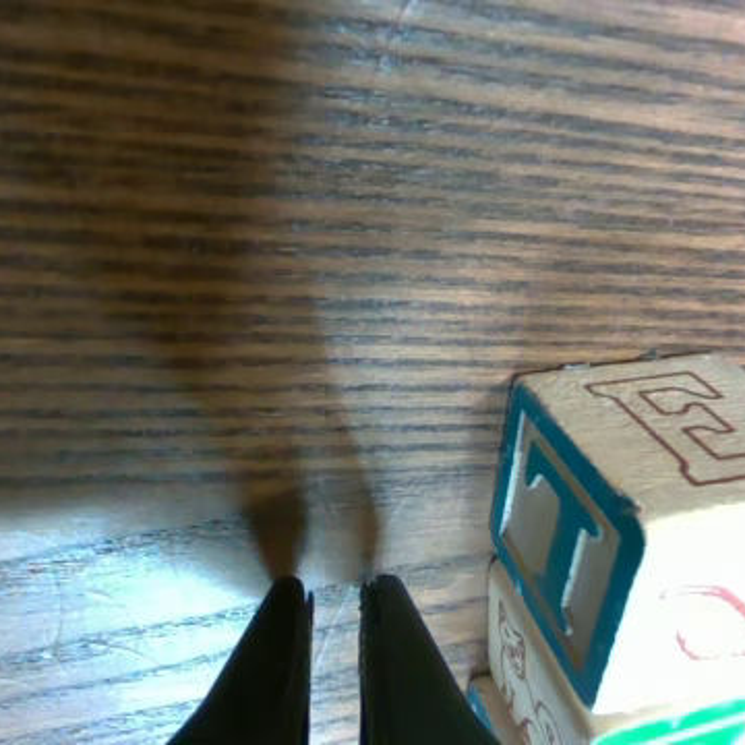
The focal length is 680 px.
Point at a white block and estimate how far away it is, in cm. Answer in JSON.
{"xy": [694, 516], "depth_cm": 6.5}
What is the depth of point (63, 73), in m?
0.06
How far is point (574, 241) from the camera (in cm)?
8.0
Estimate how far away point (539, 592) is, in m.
0.09
